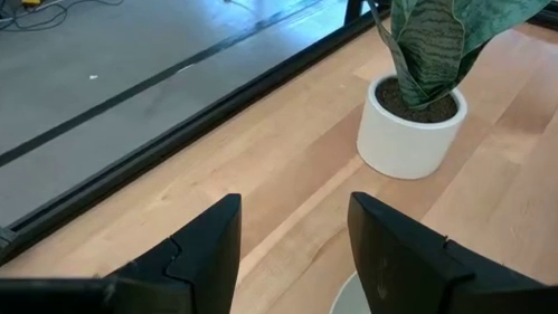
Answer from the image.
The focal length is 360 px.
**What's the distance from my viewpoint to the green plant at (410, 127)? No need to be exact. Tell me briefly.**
In this image, the depth of the green plant at (410, 127) is roughly 33 centimeters.

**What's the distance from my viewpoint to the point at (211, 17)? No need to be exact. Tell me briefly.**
In this image, the depth of the point at (211, 17) is roughly 256 centimeters.

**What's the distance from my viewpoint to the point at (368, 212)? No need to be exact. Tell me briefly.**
In this image, the depth of the point at (368, 212) is roughly 9 centimeters.

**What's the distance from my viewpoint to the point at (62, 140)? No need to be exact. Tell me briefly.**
In this image, the depth of the point at (62, 140) is roughly 169 centimeters.

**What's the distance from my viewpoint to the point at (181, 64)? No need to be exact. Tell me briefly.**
In this image, the depth of the point at (181, 64) is roughly 215 centimeters.

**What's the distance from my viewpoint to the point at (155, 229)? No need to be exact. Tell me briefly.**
In this image, the depth of the point at (155, 229) is roughly 33 centimeters.

